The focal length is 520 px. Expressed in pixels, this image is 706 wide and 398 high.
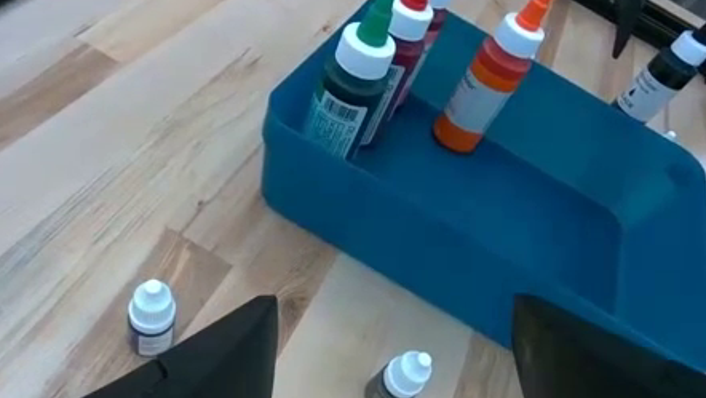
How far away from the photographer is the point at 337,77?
10.26 inches

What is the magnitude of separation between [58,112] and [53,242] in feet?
0.28

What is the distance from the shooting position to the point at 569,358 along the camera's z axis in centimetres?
8.0

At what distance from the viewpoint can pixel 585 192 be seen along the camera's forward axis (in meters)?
0.40

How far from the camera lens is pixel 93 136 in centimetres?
28.8

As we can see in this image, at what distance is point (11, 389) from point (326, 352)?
13.4cm

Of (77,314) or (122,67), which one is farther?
(122,67)

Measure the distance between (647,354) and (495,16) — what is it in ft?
1.73

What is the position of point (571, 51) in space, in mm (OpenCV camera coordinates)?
(231, -155, 557)

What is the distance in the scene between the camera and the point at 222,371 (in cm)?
7.3

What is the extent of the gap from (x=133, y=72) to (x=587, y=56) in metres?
0.46

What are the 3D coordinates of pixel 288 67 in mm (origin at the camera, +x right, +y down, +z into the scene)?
(-47, -95, 382)

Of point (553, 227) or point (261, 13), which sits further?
point (261, 13)

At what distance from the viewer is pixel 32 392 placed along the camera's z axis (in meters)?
0.20

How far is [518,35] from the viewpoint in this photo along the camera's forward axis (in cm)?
31.5

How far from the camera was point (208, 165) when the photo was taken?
0.30 metres

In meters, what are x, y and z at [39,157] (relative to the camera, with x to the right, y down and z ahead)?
(-0.163, -0.021, 0.268)

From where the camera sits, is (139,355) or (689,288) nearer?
(139,355)

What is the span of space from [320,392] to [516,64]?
22.7 cm

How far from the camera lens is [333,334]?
0.26m

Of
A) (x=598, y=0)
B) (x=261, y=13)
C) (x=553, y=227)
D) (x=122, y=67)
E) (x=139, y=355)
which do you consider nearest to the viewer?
(x=139, y=355)

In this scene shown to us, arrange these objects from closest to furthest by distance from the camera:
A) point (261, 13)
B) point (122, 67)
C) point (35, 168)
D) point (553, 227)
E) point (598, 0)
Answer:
1. point (35, 168)
2. point (122, 67)
3. point (553, 227)
4. point (261, 13)
5. point (598, 0)

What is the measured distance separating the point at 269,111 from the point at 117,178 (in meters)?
0.10
